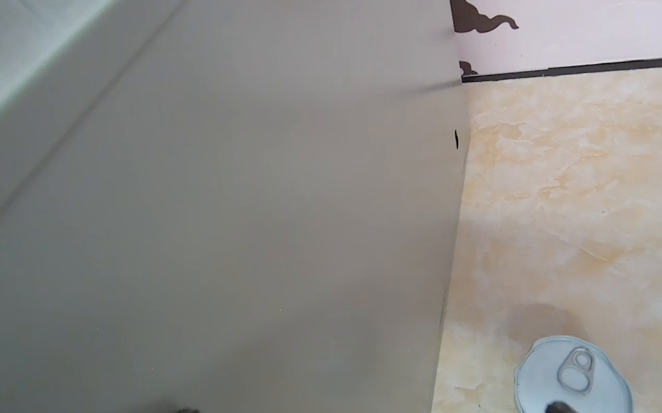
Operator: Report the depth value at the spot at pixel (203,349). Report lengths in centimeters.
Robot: Depth: 10.1 centimeters.
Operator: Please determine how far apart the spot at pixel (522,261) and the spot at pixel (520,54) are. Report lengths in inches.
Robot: 13.1 inches or so.
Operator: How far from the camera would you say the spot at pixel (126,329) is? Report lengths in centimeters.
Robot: Maybe 8.3 centimeters.
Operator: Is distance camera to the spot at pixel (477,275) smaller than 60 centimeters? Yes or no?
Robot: yes
